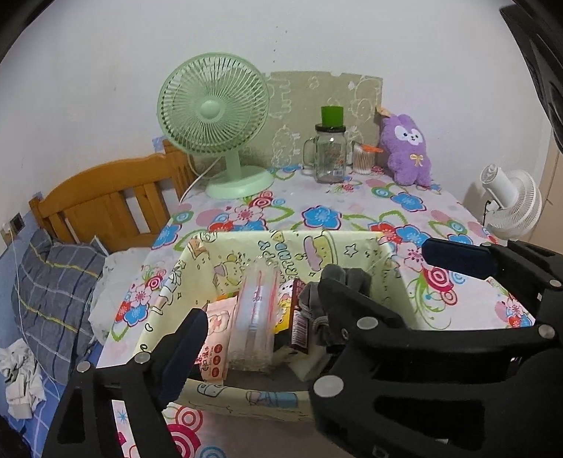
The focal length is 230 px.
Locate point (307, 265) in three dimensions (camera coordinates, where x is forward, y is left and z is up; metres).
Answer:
(0.228, -0.026, -0.037)

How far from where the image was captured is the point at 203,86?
329 millimetres

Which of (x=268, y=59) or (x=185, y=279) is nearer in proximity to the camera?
(x=185, y=279)

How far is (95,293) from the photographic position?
52.4 cm

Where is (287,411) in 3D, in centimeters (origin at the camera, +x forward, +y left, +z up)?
(10.8, -0.4, -11.3)

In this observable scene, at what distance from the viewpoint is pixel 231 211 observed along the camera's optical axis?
1.505 ft

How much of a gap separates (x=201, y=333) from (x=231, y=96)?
386 mm

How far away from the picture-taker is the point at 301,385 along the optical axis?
17.4 cm

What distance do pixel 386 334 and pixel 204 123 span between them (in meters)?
0.418

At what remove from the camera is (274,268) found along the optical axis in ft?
0.745

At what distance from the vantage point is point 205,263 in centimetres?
22.9

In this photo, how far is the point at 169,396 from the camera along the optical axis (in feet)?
0.189

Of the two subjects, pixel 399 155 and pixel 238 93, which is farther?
pixel 399 155

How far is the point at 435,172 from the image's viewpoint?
66.0 cm

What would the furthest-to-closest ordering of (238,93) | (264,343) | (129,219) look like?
1. (129,219)
2. (238,93)
3. (264,343)

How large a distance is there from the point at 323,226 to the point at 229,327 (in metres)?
0.256

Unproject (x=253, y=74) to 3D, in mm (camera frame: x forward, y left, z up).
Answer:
(344, 50, 283)

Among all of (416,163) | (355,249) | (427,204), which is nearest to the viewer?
(355,249)

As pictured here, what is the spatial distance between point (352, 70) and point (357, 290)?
61.5cm

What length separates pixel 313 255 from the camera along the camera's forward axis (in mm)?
222

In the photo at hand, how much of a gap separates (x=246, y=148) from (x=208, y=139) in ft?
0.809

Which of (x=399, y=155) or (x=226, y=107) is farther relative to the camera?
(x=399, y=155)

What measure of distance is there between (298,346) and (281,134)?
1.890 ft
